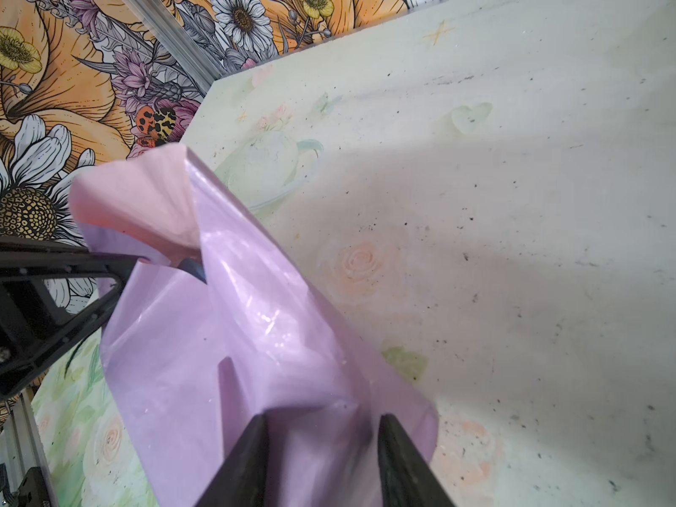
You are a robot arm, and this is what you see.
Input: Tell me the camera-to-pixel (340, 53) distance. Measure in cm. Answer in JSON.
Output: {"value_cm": 43.3}
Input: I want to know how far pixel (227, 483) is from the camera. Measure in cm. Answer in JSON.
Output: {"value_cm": 6.1}
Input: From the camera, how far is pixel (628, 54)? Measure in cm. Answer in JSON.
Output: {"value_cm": 23.0}
